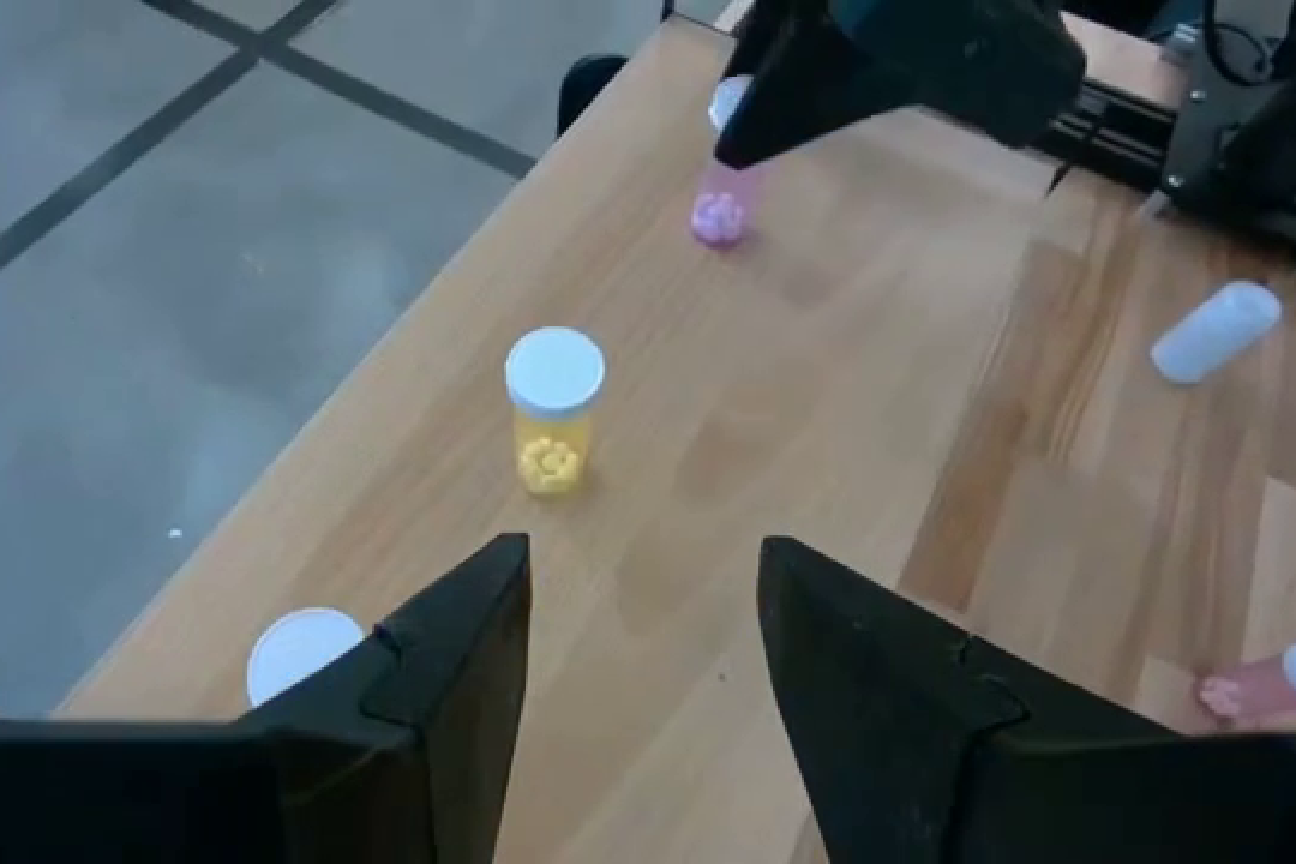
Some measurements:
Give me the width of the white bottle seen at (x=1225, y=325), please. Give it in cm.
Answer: 3.5 centimetres, roughly.
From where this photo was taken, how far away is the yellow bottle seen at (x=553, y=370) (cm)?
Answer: It's roughly 20.6 centimetres from the lens.
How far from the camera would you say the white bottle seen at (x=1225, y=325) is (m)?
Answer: 0.436 metres or so.
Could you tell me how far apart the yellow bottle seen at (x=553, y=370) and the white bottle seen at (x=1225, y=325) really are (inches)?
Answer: Best guess: 17.2 inches.
